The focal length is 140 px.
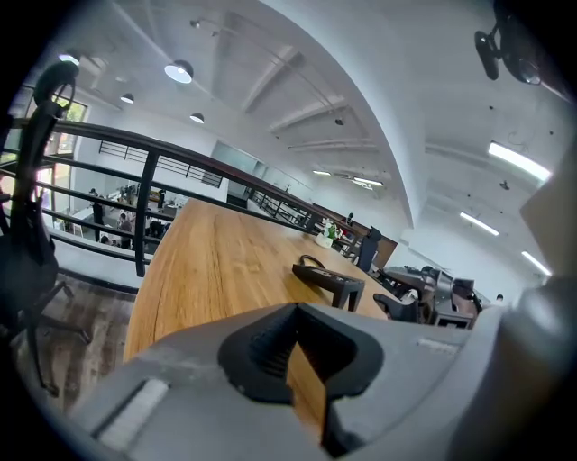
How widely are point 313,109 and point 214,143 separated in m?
3.860

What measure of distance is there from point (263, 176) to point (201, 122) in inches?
135.55

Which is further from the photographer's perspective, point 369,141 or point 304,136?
point 304,136

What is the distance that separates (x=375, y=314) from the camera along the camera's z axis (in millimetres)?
386

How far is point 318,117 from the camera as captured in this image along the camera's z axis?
3.164 m

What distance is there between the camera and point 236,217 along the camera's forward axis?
2.153 ft

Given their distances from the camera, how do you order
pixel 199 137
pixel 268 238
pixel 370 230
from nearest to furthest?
pixel 268 238 < pixel 370 230 < pixel 199 137

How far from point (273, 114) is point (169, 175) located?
14.013 ft

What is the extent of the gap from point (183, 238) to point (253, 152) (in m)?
6.155

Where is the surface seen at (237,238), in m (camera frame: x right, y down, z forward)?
(-0.186, 0.015, 0.459)

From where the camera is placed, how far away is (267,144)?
17.283 ft

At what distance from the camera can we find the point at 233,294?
234 mm

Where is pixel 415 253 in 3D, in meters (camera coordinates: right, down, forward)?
(4.089, 0.647, 3.552)

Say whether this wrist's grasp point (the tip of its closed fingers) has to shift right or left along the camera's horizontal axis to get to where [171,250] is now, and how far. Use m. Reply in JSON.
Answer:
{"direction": "left", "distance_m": 0.265}

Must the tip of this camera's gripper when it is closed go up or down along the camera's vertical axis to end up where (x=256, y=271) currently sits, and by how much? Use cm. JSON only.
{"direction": "down", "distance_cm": 4.4}

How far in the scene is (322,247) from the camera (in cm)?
93.1

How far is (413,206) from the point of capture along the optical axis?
2.695m

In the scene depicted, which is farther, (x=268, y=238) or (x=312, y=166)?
(x=312, y=166)

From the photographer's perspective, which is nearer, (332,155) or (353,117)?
(353,117)

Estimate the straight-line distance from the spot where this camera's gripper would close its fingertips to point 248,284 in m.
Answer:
0.205

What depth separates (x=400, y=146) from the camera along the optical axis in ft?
4.627

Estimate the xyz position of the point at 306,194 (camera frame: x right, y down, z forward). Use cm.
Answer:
(77.5, -191.5, 636.3)

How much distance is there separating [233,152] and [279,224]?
604.6cm

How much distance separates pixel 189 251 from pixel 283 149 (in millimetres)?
6645

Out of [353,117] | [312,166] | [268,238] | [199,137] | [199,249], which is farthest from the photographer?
[312,166]

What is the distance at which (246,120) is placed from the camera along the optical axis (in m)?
4.270

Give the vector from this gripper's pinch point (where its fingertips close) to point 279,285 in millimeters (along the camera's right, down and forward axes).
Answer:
(-35, 78, 219)
